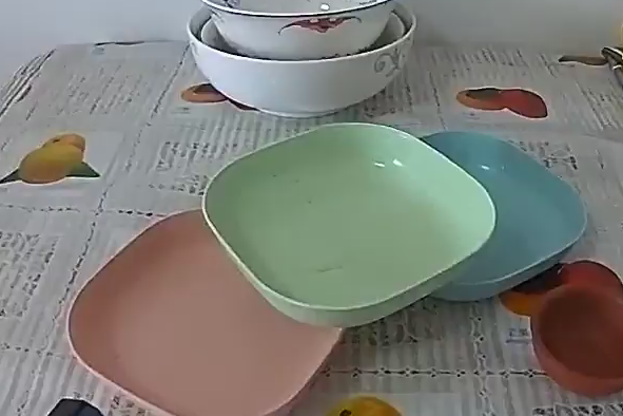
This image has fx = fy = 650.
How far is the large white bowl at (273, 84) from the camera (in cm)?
51.6
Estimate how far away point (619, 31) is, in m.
0.674
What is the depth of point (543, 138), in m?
0.524
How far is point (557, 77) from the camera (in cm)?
62.5
